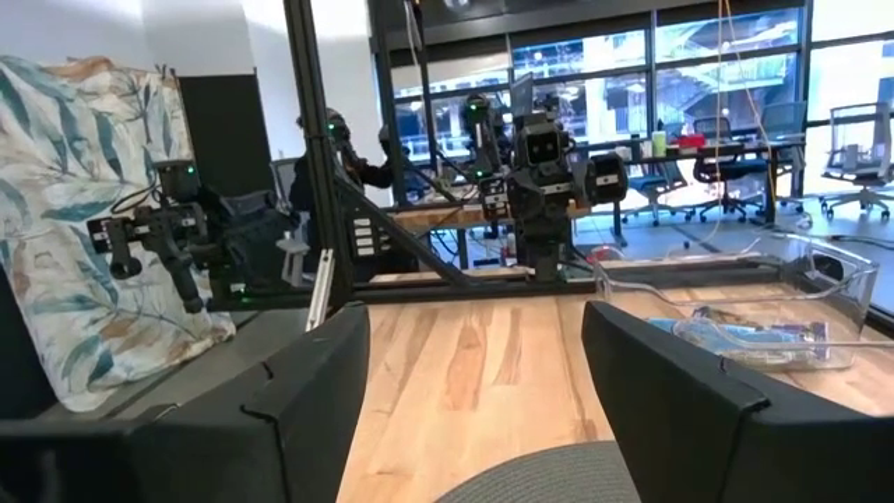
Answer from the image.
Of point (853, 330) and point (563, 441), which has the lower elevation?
point (563, 441)
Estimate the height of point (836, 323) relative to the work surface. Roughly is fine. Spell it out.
three centimetres
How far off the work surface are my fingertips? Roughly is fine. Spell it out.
twenty-three centimetres
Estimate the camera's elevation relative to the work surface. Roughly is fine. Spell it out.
twenty-seven centimetres
